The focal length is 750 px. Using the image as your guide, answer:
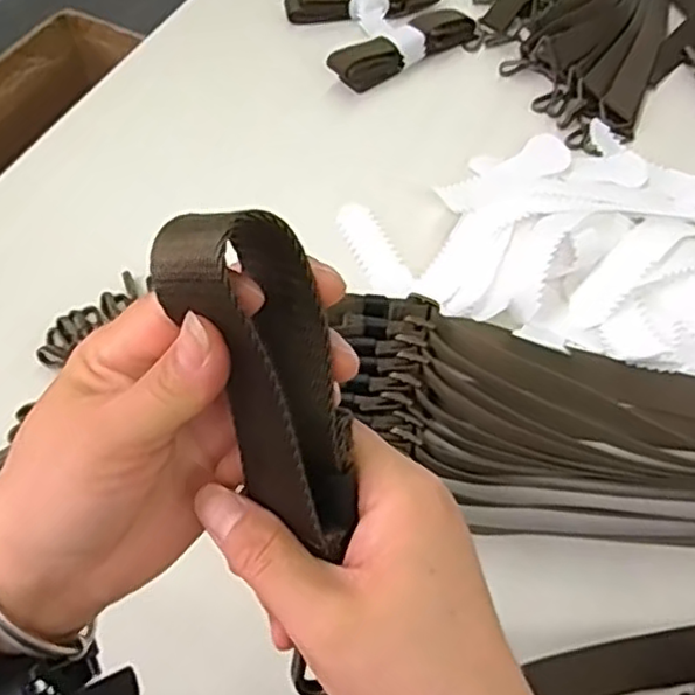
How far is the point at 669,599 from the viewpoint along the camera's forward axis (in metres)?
0.556

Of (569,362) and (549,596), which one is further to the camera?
(569,362)

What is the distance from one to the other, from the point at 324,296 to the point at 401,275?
0.519m

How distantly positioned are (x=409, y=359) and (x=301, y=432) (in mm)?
399

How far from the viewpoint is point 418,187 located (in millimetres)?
799

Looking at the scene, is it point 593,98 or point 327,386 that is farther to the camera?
point 593,98

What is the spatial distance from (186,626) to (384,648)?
1.139ft

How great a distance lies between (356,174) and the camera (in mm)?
805

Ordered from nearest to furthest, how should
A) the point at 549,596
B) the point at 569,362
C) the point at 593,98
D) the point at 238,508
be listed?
the point at 238,508 < the point at 549,596 < the point at 569,362 < the point at 593,98

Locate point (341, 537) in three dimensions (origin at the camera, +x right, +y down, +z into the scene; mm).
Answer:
(-2, 60, 240)

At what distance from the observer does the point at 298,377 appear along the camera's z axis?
22.6 cm

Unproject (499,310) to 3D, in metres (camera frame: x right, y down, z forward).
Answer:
(0.137, -0.034, 0.684)

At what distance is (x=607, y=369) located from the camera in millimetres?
666

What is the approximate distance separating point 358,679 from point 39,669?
0.125 metres

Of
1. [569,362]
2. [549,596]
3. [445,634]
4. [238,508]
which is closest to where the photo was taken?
[445,634]

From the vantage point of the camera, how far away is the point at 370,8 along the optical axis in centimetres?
93.8

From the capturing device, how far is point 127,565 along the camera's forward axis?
25.4cm

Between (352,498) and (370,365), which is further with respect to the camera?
(370,365)

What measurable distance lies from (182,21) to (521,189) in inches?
19.07

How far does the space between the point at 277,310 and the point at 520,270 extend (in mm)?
507

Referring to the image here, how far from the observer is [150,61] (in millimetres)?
886

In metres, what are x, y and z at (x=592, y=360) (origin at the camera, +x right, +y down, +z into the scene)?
(0.216, 0.011, 0.671)

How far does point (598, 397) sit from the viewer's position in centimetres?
65.0
